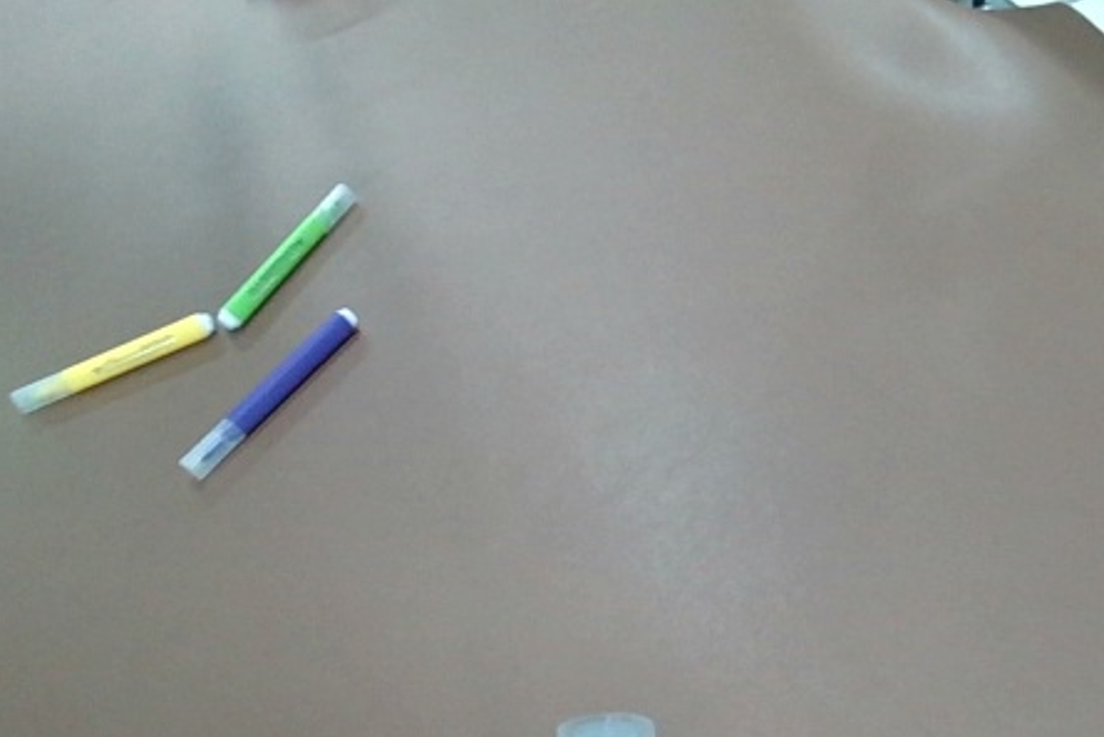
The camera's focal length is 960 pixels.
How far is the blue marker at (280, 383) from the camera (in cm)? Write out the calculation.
True span ≈ 13.1 cm
Edges: (189, 472), (353, 314)
Apparent span = sqrt((353 - 189)^2 + (472 - 314)^2) = 228 px
Depth = focal length * true span / apparent span = 960 * 13.1 / 228 = 55.2 cm
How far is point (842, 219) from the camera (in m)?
0.548
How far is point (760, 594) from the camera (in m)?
0.418
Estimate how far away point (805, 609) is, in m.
0.409
